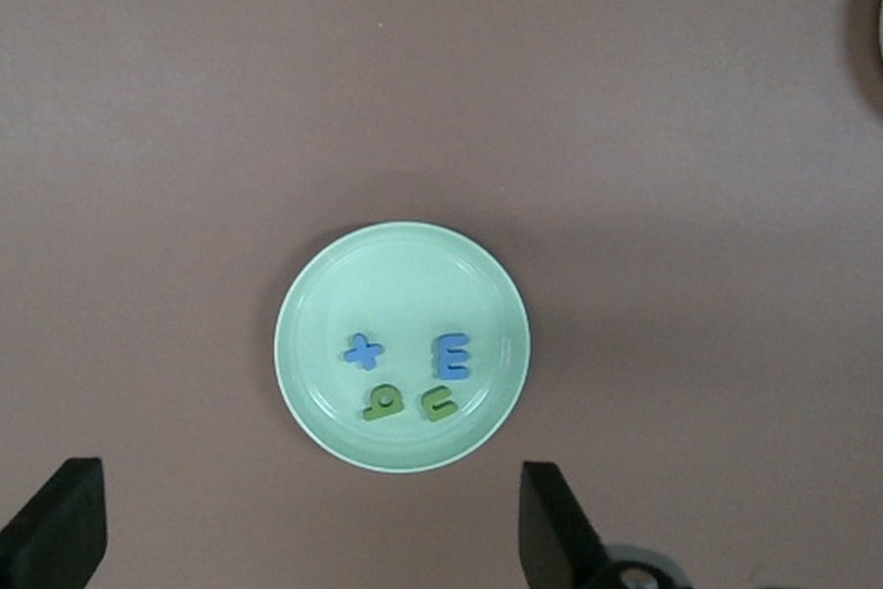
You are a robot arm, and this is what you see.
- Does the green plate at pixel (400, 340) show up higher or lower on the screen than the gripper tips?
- Higher
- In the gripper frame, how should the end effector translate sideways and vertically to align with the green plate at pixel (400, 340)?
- 1.8 inches to the right, 2.3 inches down
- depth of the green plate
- Around 22.5 inches
